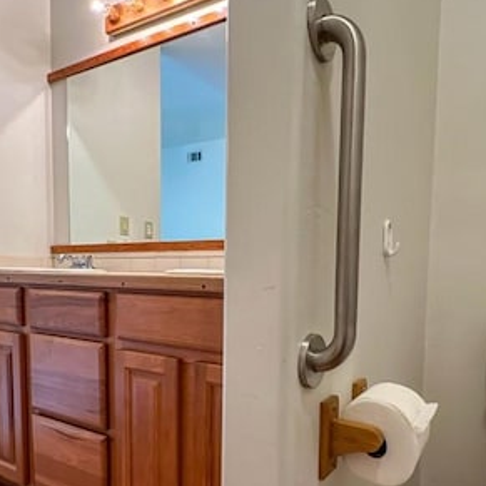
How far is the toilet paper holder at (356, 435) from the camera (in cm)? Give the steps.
Opposite edges: (363, 379), (319, 480)
True span ≈ 17.8 cm
Span in the image = √((363 - 319)² + (480 - 379)²) = 110 px
Focal length ≈ 450 px
Distance from the camera = focal length · true span / span in the image = 450 · 17.8 / 110 = 72.8 cm
